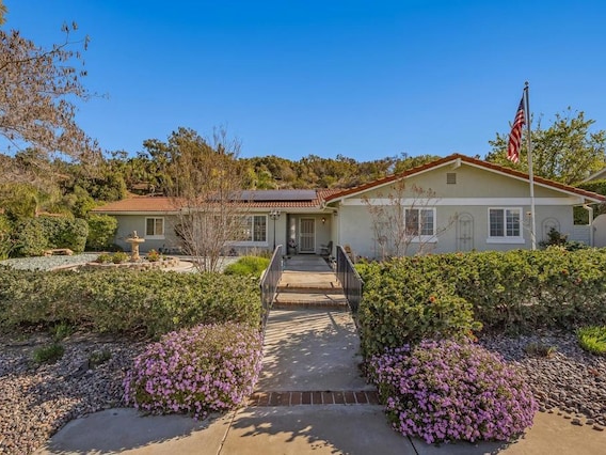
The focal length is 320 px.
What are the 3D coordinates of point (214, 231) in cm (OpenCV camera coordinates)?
(-235, 10, 850)

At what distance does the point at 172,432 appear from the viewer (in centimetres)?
309

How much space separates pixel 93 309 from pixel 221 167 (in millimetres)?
5035

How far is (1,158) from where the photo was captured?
412 inches

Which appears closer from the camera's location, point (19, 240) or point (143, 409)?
point (143, 409)

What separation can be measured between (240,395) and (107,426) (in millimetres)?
1314

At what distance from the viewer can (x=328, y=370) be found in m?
4.41

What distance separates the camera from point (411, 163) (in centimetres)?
3482

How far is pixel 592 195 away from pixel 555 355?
12.6 metres

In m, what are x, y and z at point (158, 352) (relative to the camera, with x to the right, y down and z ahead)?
(-1.63, 1.42, 3.61)

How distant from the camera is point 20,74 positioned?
815 centimetres

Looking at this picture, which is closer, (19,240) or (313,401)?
(313,401)

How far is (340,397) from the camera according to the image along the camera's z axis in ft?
12.2

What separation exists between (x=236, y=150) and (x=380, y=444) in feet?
26.4

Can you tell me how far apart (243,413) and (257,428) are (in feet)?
1.11

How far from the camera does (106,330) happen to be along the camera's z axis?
16.5 ft

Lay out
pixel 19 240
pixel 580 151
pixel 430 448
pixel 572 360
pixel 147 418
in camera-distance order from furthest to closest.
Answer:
1. pixel 580 151
2. pixel 19 240
3. pixel 572 360
4. pixel 147 418
5. pixel 430 448

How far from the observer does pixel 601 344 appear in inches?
168

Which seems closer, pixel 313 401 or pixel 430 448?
pixel 430 448

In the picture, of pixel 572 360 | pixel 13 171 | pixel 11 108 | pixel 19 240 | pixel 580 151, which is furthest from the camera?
pixel 580 151

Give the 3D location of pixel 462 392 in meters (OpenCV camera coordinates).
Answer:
(1.52, 1.57, 2.98)

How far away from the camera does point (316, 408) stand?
3.48 metres

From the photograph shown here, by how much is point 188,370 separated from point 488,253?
5.28 m
